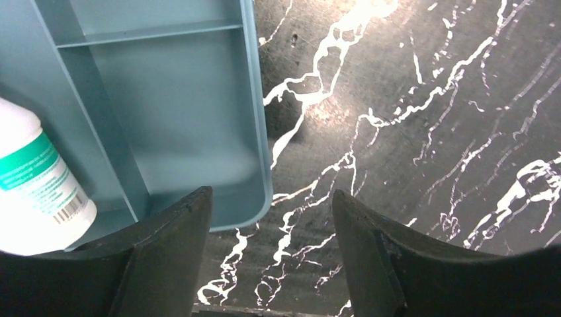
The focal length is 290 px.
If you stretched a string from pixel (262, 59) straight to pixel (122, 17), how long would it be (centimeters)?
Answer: 6.7 cm
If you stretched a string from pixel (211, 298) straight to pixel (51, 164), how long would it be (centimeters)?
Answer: 17.1 cm
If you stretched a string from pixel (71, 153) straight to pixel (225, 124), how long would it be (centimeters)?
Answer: 8.9 cm
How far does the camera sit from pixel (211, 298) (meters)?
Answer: 0.248 m
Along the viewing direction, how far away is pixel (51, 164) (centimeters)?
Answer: 13.6 cm
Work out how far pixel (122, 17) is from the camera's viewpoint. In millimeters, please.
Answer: 129 mm
